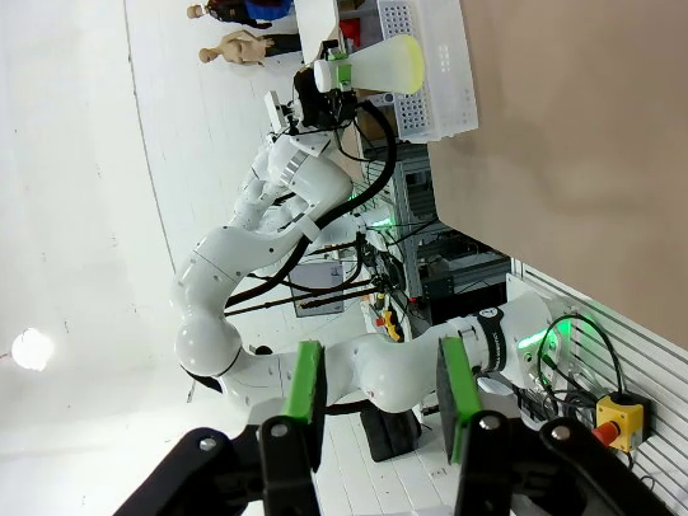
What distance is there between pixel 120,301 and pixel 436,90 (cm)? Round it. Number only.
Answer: 458
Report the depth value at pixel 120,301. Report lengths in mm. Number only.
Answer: 4441
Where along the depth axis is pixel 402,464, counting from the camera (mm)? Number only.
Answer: 2829
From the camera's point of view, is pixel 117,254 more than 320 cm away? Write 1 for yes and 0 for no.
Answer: 1
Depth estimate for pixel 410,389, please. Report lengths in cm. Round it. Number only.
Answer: 74
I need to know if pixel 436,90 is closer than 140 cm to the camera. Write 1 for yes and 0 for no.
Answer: 1
